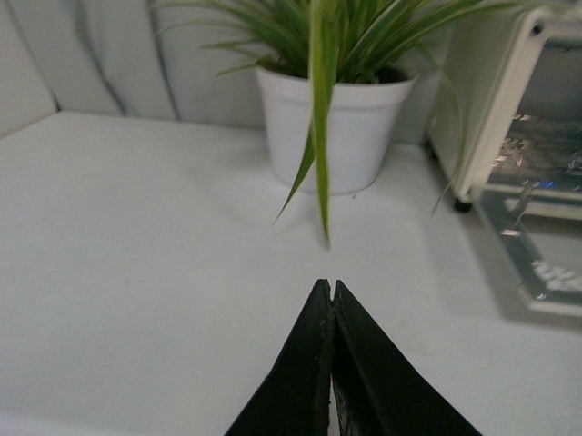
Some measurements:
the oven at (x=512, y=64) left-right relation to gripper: right
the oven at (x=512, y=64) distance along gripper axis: 24.6 cm
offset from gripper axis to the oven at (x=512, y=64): right 17.4 cm; up 3.2 cm
